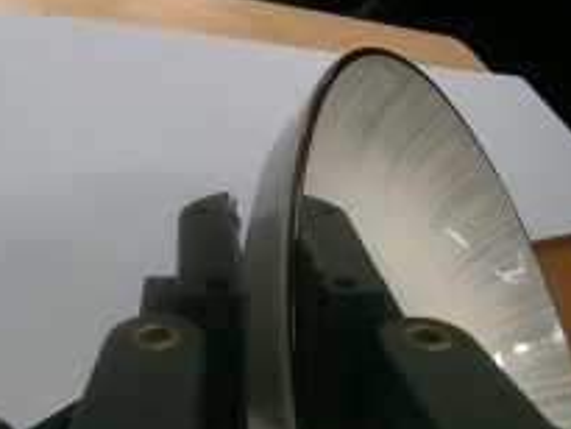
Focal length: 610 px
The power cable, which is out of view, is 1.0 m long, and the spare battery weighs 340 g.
Prompt: Between the point at <427, 427> and the plate near <421, 221>, what's closest to the camera? Answer in JSON.
Response: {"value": "point at <427, 427>"}

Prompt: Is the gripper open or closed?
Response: Closed on the dish

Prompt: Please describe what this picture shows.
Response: A dark gripper holds a pale, glossy dish with a dark brown rim upright above a white surface with a wooden edge behind it.

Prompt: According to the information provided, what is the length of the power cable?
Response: 1.0 m

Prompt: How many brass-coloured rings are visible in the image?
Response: Two

